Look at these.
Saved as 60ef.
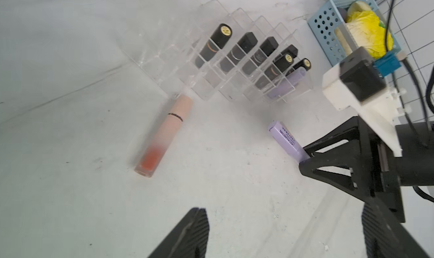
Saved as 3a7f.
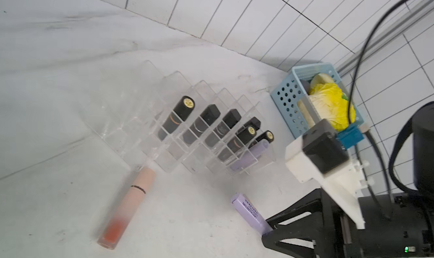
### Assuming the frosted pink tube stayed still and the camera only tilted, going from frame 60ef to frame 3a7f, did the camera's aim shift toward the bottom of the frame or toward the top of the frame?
Toward the top of the frame.

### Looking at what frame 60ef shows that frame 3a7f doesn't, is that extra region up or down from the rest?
Down.

